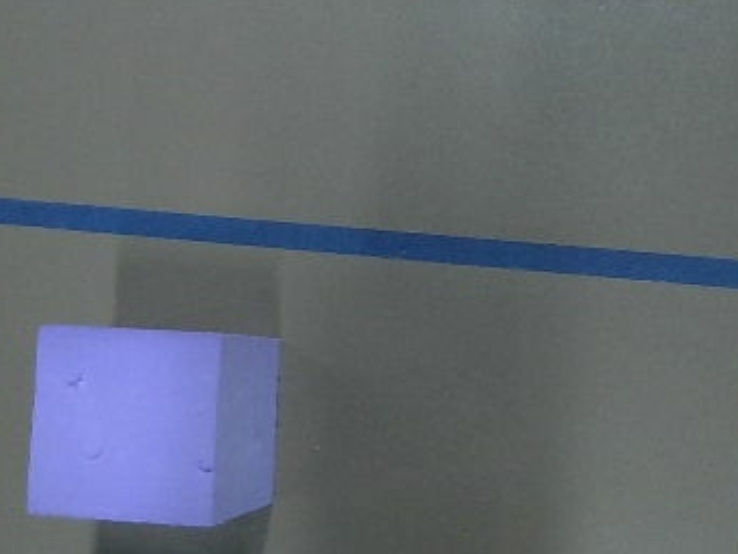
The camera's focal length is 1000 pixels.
A gripper closing on the purple block needs an opening of about 83 millimetres.
As far as I can tell, the purple block is 316 millimetres from the camera.
